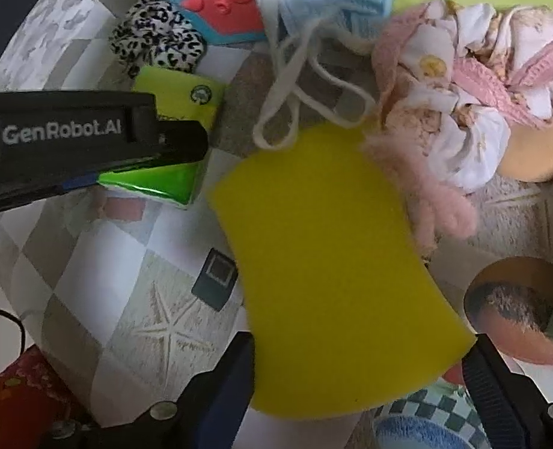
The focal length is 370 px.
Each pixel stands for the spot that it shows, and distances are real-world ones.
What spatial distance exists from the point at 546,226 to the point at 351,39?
0.106 metres

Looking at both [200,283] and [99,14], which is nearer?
[200,283]

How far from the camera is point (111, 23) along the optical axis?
0.931 ft

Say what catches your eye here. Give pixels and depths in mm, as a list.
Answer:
- yellow sponge [333,268]: 108 mm

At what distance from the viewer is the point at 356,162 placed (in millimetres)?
116

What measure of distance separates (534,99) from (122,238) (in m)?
0.210

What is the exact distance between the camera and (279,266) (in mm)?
116

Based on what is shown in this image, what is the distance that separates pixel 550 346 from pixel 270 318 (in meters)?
0.107

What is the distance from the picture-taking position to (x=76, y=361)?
19.9cm

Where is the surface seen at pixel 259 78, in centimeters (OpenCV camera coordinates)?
(-1.2, -7.8, 19.0)

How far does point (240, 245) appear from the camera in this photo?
127mm

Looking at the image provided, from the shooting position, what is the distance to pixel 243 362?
0.336 ft

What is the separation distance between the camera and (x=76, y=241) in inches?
8.79

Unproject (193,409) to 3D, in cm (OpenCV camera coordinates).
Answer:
(-2.1, 4.2, 7.7)

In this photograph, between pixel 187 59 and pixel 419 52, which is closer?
pixel 419 52

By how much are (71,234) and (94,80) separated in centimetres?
12.7

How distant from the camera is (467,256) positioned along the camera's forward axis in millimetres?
129

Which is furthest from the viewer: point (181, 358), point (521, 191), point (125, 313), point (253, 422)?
point (125, 313)
